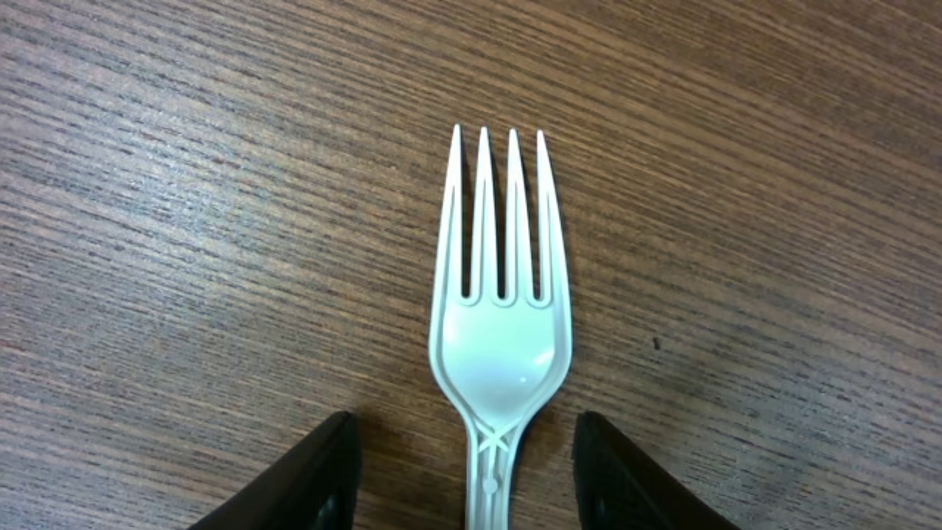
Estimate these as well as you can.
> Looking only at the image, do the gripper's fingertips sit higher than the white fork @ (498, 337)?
No.
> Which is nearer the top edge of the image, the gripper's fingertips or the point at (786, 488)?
The gripper's fingertips.
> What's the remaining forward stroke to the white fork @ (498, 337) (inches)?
About 0.6 in.
